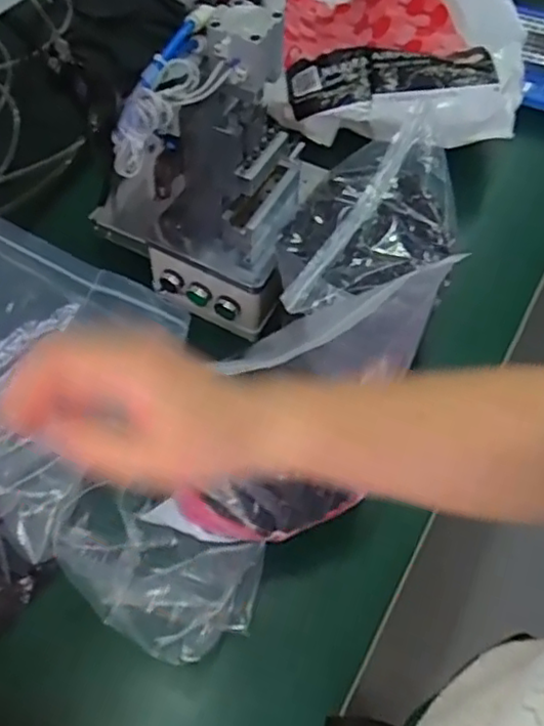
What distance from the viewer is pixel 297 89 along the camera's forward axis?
2.852ft

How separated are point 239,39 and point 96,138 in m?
0.240

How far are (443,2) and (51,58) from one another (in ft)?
2.084

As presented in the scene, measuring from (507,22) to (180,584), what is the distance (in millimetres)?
959

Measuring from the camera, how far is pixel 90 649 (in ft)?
2.053

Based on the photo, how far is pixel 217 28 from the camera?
53.8 cm

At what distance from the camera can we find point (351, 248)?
0.645 m

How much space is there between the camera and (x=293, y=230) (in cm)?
67.9

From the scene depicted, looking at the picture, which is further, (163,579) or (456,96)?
(456,96)

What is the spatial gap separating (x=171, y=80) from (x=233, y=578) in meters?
0.465

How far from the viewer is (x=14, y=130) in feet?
3.168

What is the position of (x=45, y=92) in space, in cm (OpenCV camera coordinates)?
(-35.7, -42.7, 97.7)

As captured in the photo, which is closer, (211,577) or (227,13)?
(227,13)

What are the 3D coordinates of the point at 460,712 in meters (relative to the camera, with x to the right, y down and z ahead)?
(0.101, 0.185, 0.380)

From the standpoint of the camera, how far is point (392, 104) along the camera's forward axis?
858 mm

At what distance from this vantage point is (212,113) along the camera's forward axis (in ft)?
2.115

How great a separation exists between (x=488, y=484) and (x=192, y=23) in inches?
17.33

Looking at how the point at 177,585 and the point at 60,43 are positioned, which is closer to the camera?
the point at 177,585

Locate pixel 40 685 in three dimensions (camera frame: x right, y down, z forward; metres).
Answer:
(-0.206, 0.283, 0.610)

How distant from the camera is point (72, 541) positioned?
63.0cm

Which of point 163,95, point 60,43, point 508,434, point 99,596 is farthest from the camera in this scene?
point 60,43

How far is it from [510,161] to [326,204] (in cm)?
50.1

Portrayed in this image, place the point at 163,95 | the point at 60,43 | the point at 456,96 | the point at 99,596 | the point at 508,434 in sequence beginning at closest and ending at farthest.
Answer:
the point at 508,434 → the point at 163,95 → the point at 99,596 → the point at 456,96 → the point at 60,43
